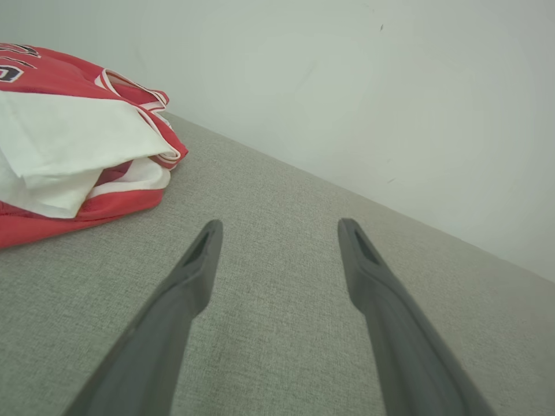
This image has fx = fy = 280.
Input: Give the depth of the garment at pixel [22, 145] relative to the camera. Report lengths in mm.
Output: 170 mm.
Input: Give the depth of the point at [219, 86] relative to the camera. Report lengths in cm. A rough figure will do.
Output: 60 cm.
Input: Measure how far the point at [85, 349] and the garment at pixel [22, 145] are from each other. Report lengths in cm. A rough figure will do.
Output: 13 cm.
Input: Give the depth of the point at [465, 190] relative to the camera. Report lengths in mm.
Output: 668 mm.
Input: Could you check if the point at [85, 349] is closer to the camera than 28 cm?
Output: Yep.
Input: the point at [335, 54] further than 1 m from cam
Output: Nope.
